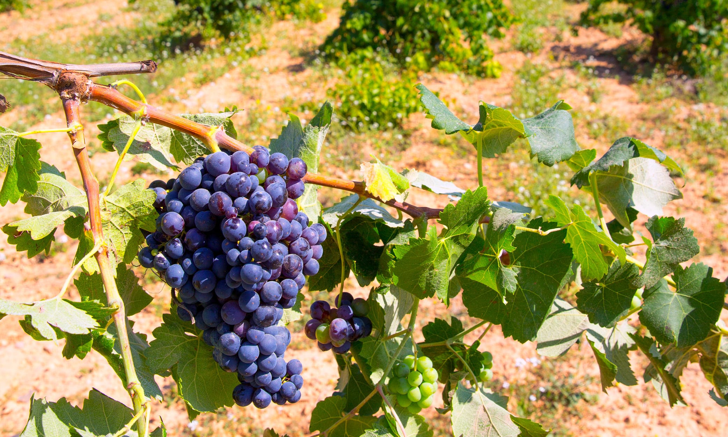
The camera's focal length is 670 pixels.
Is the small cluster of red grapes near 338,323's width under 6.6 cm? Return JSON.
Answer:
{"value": true}
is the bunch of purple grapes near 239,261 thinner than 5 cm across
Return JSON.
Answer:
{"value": false}
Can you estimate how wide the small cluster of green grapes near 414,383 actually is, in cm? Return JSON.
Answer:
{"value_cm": 3.8}
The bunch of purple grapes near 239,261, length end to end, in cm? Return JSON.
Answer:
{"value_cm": 16.3}
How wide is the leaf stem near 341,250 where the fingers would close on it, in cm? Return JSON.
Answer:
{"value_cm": 0.3}
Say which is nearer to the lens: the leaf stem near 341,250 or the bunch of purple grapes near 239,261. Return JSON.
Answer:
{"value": "bunch of purple grapes"}
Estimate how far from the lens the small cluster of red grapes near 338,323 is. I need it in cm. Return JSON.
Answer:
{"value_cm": 49.7}
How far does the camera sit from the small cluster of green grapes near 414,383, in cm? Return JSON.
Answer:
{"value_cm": 52.7}
